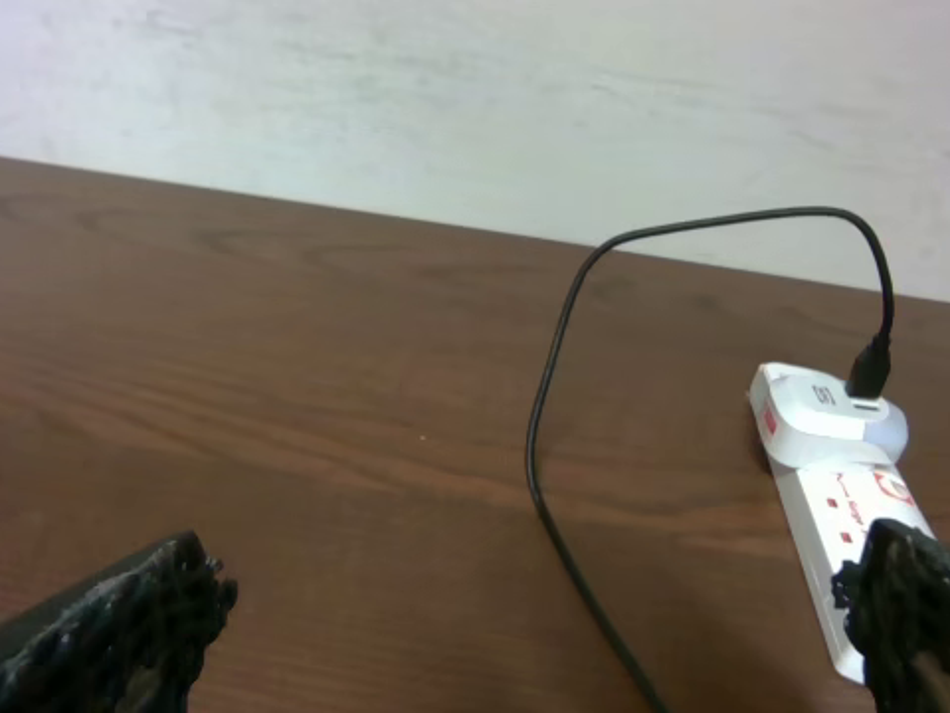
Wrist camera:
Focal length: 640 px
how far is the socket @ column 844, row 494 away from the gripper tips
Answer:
28.0 cm
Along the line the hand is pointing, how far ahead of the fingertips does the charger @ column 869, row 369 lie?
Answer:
23.8 cm
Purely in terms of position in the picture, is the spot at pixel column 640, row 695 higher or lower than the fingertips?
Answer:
lower
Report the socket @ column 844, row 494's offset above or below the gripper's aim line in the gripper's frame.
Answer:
down: 12.6 cm
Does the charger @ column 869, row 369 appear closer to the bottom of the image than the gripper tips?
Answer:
no
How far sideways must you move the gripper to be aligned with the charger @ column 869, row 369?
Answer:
right: 18.6 cm
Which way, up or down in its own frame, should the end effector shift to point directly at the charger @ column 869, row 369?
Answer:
down
